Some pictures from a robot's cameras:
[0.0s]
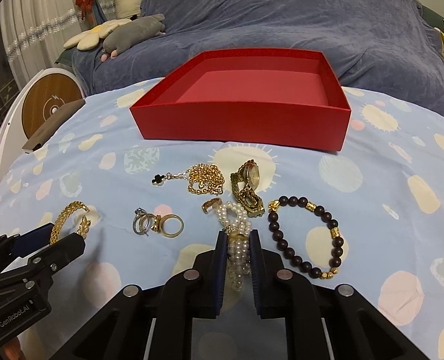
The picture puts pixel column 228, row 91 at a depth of 300 mm.
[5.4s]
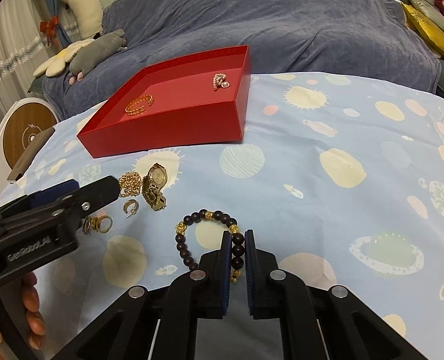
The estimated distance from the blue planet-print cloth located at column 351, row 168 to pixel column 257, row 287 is 153 mm.
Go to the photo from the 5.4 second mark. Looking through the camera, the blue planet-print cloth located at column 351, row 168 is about 162 mm away.
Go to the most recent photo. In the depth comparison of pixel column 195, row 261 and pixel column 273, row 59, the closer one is pixel column 195, row 261.
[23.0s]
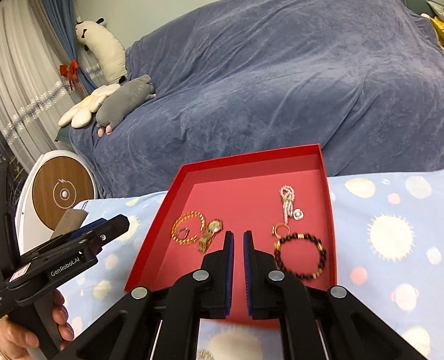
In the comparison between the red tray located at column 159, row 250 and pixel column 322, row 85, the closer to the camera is the red tray located at column 159, row 250.
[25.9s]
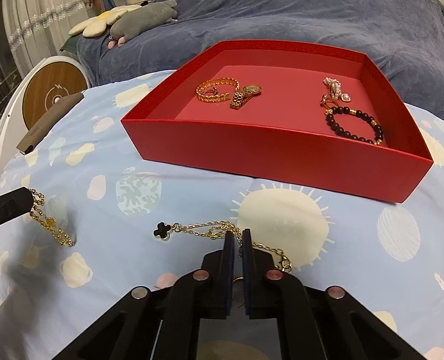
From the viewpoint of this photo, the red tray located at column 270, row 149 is 122 mm away.
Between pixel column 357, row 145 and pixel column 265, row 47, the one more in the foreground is pixel column 357, row 145.
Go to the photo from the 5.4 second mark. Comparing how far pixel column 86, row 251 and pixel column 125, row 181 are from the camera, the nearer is pixel column 86, row 251.
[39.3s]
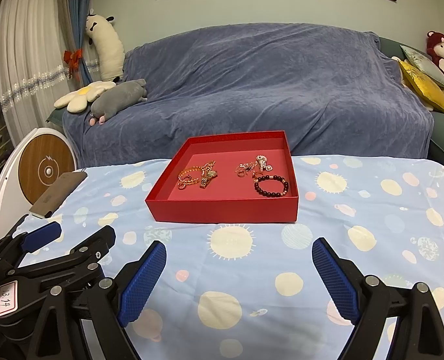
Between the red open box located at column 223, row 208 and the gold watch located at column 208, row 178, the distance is 133 mm.
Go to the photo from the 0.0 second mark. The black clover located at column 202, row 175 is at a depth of 189 mm.
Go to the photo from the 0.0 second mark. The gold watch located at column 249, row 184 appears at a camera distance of 162 mm.
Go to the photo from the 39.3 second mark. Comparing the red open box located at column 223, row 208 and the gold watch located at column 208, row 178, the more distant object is the gold watch.
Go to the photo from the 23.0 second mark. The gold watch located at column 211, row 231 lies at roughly 282 mm from the camera.
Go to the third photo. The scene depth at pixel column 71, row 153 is 974 mm.
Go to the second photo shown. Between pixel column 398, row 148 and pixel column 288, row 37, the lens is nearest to pixel column 398, row 148.
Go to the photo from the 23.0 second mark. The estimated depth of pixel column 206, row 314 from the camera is 67 mm.
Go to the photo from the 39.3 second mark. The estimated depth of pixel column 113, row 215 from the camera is 363 mm.
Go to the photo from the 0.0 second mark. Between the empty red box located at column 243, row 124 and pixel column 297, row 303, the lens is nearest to pixel column 297, row 303.
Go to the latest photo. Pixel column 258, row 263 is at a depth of 244 mm.
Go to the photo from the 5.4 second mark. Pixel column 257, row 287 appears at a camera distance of 68 mm.
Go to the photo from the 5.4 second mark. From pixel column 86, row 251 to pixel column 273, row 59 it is 778 mm.
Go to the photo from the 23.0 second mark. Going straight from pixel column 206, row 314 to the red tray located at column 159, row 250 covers 236 mm.
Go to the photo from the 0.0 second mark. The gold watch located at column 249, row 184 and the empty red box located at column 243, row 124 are 65 mm apart.
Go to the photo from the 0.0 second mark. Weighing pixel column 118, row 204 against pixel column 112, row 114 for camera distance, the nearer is pixel column 118, row 204.
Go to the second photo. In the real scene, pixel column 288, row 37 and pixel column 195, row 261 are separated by 794 mm, point to point.
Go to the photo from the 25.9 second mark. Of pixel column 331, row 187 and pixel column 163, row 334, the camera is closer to pixel column 163, row 334.
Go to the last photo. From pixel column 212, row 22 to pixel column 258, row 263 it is 1691 mm.
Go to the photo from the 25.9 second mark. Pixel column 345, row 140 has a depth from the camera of 94 mm.
